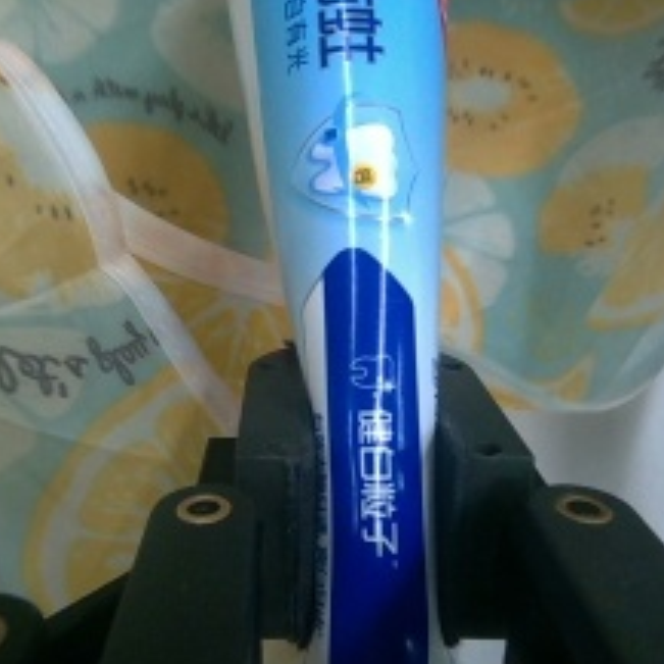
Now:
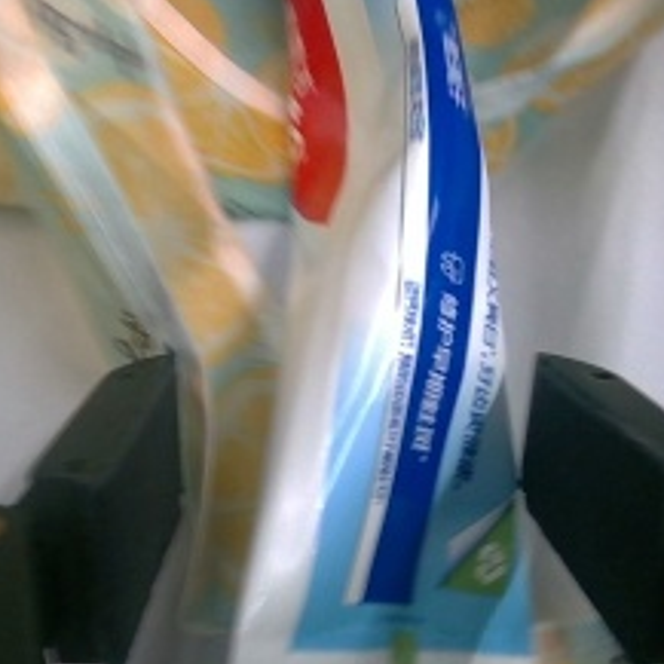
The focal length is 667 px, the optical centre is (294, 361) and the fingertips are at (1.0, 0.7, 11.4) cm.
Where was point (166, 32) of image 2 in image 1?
[156, 257]
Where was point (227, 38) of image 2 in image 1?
[237, 227]
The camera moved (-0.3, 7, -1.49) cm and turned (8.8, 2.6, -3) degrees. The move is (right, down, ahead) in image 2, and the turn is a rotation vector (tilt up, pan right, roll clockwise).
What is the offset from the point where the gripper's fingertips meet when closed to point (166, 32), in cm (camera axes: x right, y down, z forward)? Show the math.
Match in image 1: (156, 257)
Lens distortion: small
Without the rotation = (156, 257) rotated by (-8.8, -2.6, 3) degrees = (129, 352)
Shift in y = 352 - 32 = 320 px
Pixels from centre = 352 - 361 = -9 px
Depth = (focal length * move down - pixels from centre * move ahead) / shift = (667 * 7 - (-9) * (-1.49)) / 320 = (4669 - 13.41) / 320 = 4655.59 / 320 = 14.5 cm
Right of the camera = (x - centre x) * depth / focal length = (166 - 294) * 14.5 / 667 = -2.8 cm
Down from the camera = (y - centre y) * depth / focal length = (32 - 361) * 14.5 / 667 = -7.2 cm
Offset = (right, down, depth) - fingertips = (-2.8, -7.2, 14.5) - (1.0, 0.7, 11.4) = (-3.8, -7.9, 3.1) cm
Between the fingers? no
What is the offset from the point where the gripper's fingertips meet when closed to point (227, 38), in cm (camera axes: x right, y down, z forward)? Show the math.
Match in image 1: (237, 227)
Lens distortion: small
Without the rotation = (237, 227) rotated by (-8.8, -2.6, 3) degrees = (212, 327)
Shift in y = 327 - 38 = 289 px
Pixels from centre = 327 - 361 = -34 px
Depth = (focal length * move down - pixels from centre * move ahead) / shift = (667 * 7 - (-34) * (-1.49)) / 289 = (4669 - 50.66) / 289 = 4618.34 / 289 = 16.0 cm
Right of the camera = (x - centre x) * depth / focal length = (227 - 294) * 16.0 / 667 = -1.6 cm
Down from the camera = (y - centre y) * depth / focal length = (38 - 361) * 16.0 / 667 = -7.7 cm
Offset = (right, down, depth) - fingertips = (-1.6, -7.7, 16.0) - (1.0, 0.7, 11.4) = (-2.6, -8.4, 4.6) cm
Between the fingers? no
